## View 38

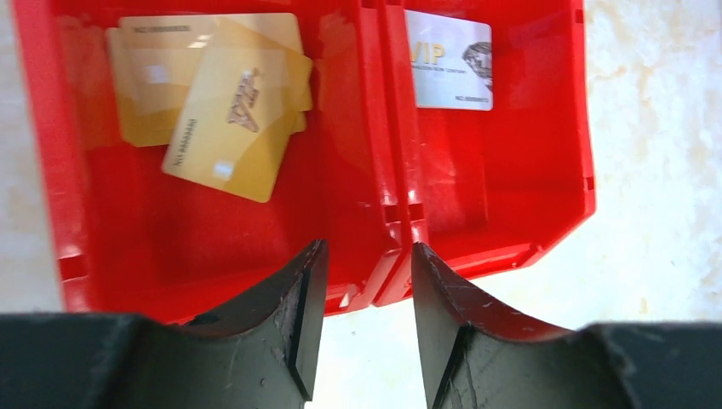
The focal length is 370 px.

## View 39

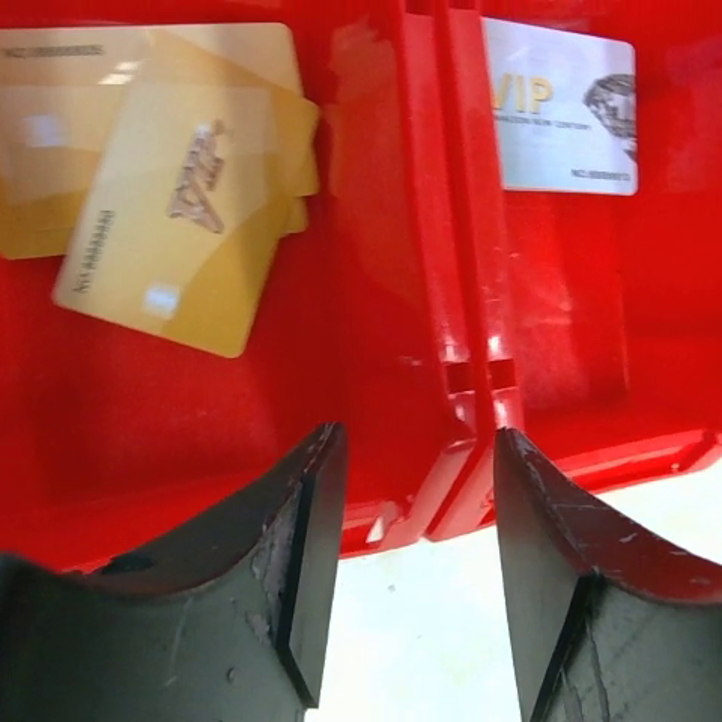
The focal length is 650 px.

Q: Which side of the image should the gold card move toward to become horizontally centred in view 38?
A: right
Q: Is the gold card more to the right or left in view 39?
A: left
